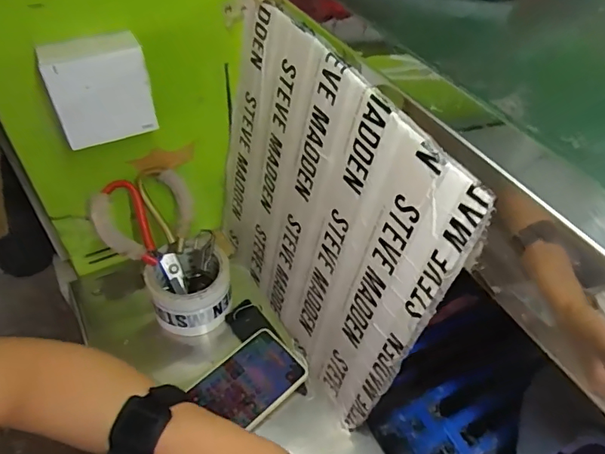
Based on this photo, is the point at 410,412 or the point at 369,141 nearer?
the point at 369,141

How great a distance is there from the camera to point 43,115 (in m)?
0.47

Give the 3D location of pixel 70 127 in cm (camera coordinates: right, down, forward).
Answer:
(-21.2, -9.1, 43.3)

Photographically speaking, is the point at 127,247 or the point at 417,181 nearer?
the point at 417,181

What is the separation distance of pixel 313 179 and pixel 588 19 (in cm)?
43.3

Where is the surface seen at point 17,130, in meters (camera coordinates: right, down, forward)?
(-0.287, -0.097, 0.477)

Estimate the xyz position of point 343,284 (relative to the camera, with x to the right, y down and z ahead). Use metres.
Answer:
(0.039, 0.054, 0.446)

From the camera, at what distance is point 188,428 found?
13.38 inches

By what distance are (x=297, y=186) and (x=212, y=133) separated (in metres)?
0.18

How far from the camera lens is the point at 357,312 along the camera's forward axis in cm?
43.8

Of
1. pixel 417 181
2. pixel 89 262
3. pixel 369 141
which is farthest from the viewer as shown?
pixel 89 262

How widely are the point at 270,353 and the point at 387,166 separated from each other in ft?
0.95

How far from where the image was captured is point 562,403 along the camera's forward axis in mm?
527

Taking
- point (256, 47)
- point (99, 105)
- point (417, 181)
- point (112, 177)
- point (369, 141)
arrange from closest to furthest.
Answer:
point (417, 181)
point (369, 141)
point (99, 105)
point (256, 47)
point (112, 177)

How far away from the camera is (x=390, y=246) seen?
0.37 m

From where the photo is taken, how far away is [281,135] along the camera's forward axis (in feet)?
1.60

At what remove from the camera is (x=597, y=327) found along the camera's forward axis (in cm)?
40.1

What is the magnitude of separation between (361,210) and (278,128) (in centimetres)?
14.9

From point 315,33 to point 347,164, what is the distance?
118 millimetres

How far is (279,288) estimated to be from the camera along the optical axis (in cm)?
57.8

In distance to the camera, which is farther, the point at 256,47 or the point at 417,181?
the point at 256,47

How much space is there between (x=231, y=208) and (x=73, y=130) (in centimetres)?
23.8

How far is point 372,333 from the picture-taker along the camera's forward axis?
0.43m
